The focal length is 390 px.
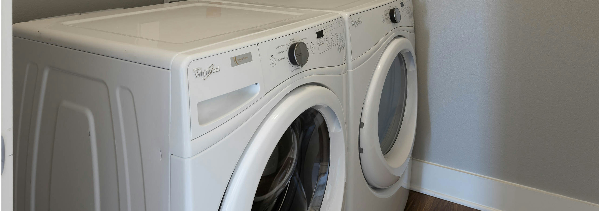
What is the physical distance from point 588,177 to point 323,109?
3.96ft

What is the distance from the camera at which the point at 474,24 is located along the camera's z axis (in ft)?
4.58

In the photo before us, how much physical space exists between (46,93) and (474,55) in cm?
133

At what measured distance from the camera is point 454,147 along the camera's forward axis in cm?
160

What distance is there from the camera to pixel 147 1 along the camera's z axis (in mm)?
1137

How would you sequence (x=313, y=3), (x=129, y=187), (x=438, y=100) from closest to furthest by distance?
(x=129, y=187), (x=313, y=3), (x=438, y=100)

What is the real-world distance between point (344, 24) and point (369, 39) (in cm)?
12

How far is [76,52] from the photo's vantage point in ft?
1.86

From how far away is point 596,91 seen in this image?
1.30 m

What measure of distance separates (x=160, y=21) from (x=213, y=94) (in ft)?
0.99

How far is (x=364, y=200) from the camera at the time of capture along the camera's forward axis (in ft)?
3.44

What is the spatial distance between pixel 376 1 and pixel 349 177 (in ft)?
1.64

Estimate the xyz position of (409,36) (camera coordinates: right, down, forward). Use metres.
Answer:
(0.37, -0.23, 1.30)

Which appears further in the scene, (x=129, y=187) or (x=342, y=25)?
(x=342, y=25)

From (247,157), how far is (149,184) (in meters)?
0.14

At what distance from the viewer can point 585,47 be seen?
126 centimetres

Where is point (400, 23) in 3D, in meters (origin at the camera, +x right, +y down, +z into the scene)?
(0.31, -0.25, 1.19)

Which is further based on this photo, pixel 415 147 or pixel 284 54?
pixel 415 147

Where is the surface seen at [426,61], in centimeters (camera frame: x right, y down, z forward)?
(49, -17, 152)

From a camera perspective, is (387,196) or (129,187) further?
(387,196)

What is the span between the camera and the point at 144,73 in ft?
1.62

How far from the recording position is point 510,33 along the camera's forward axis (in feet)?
4.44

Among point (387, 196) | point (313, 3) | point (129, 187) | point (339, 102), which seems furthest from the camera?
point (387, 196)
